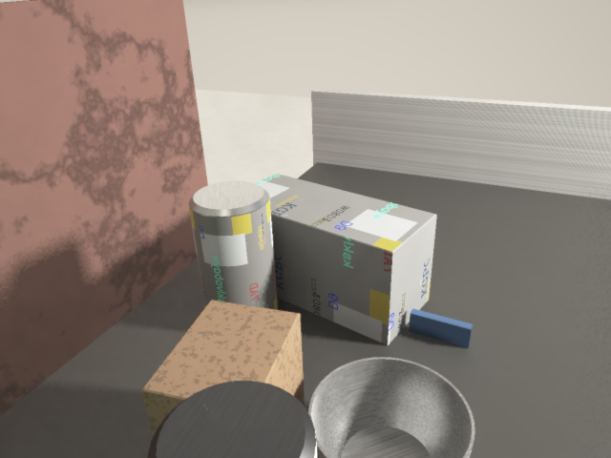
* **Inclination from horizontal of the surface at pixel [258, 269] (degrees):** 90°
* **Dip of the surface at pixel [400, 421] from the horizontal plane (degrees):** 54°
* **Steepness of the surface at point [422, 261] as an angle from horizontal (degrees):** 90°
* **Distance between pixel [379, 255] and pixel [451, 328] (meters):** 0.093 m
